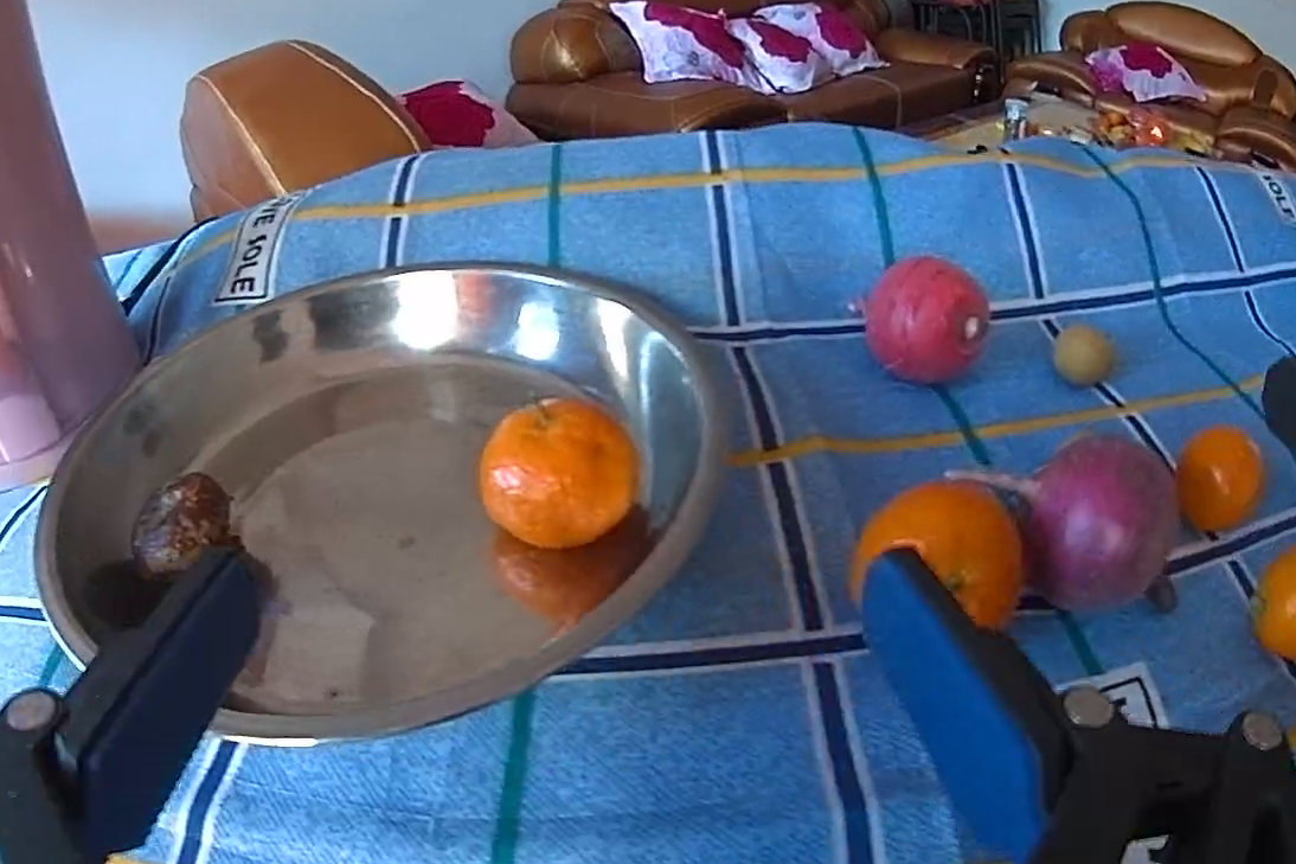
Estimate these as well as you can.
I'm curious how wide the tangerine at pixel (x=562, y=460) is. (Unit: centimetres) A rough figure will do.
5
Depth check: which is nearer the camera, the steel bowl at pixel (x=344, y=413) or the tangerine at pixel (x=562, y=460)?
tangerine
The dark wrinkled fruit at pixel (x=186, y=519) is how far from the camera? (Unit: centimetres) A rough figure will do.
20
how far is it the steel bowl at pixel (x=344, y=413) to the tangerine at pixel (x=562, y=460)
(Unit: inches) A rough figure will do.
5
